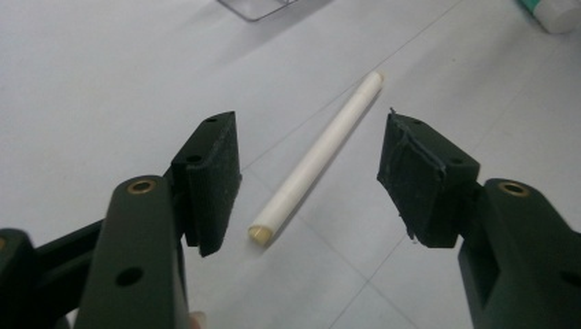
the white paper tube @ [289, 195] width estimate: 1.3 centimetres
the white paper tube @ [289, 195] observed depth: 16.0 centimetres
est. distance the white paper tube @ [289, 195] to the small white cap @ [563, 22]: 28.3 centimetres
